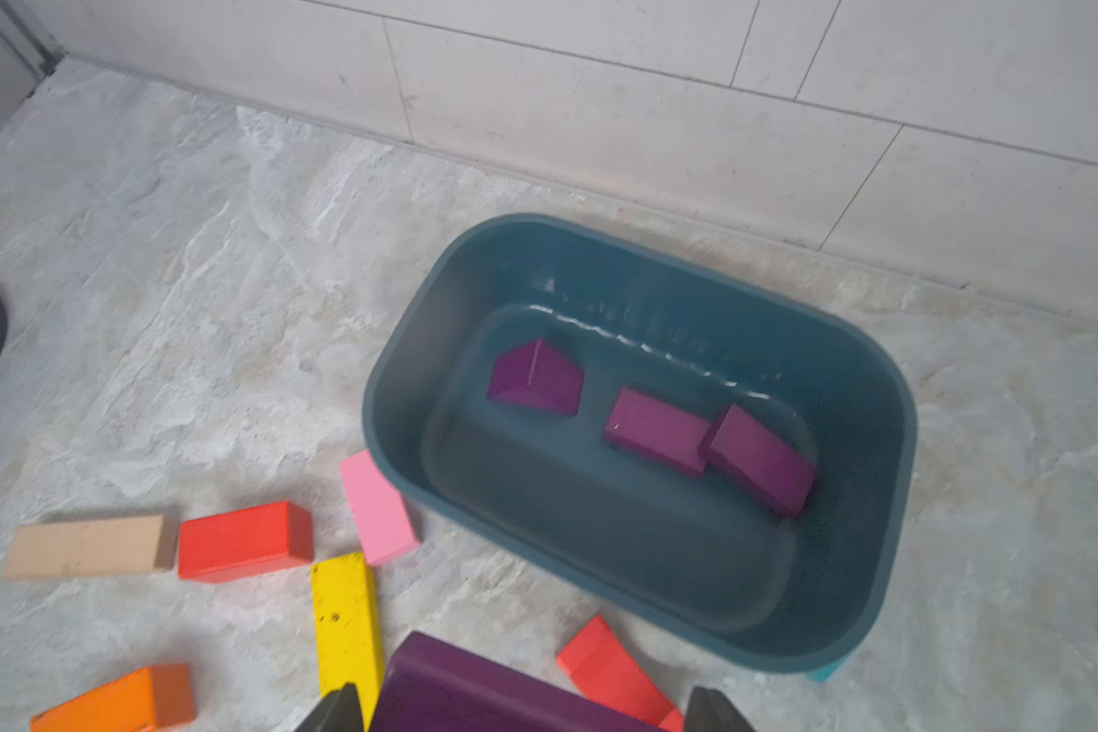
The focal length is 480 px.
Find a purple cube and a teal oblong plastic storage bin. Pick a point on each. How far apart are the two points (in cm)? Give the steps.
Purple cube: at (539, 379), depth ≈ 28.3 cm
Teal oblong plastic storage bin: at (764, 588), depth ≈ 25.9 cm
Offset in the image plane ≈ 16.1 cm
Depth offset = 28.3 - 25.9 = 2.4 cm
Distance = √(offset in the image plane² + depth offset²) = √(16.1² + 2.4²) = 16.3 cm
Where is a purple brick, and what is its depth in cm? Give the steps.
Position in the image: (740, 448)
Edge pixels: (711, 425), (807, 496)
Size in the image = √((807 - 711)² + (496 - 425)²) = 119 px
Actual size ≈ 6.2 cm
Distance from the camera = focal length · actual size / size in the image = 480 · 6.2 / 119 = 25.0 cm
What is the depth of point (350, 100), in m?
0.406
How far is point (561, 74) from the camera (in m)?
0.322
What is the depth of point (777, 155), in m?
0.312
